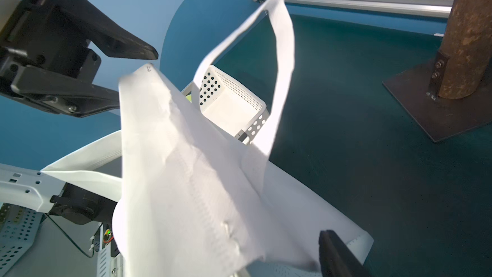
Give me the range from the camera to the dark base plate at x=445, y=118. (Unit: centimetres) Somewhere near 29.3cm.
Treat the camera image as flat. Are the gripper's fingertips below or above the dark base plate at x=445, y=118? The gripper's fingertips appear below the dark base plate at x=445, y=118 in the camera image.
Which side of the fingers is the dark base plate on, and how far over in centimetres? Just about 27.5cm right.
